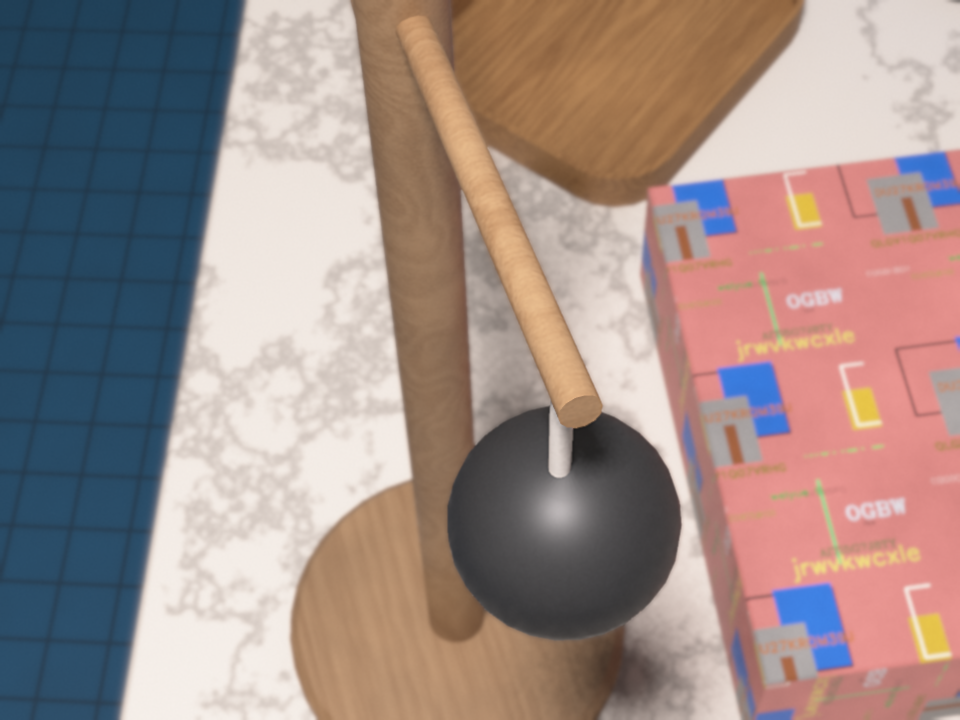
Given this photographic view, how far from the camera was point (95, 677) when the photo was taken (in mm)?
1230

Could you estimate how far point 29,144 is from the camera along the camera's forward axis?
148.9 centimetres

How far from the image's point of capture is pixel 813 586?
1.665 feet

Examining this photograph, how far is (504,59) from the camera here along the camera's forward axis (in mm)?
685

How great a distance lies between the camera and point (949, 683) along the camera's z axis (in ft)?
1.685

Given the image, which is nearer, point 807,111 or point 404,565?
point 404,565

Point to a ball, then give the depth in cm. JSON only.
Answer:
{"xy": [564, 527], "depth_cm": 27.1}

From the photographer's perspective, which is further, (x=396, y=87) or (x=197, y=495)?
(x=197, y=495)

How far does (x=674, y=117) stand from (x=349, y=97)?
0.422 feet

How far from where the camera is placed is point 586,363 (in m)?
0.613

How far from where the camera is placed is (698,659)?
1.816 feet

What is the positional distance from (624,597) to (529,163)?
0.395 metres

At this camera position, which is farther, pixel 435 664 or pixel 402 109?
pixel 435 664

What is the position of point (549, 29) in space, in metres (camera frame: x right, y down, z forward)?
(0.028, -0.134, 0.693)

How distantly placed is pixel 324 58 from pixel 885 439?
11.29 inches

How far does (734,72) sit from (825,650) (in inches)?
10.58

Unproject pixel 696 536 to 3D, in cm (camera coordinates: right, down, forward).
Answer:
(7.3, 5.9, 57.6)

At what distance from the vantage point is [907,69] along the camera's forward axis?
0.681 meters
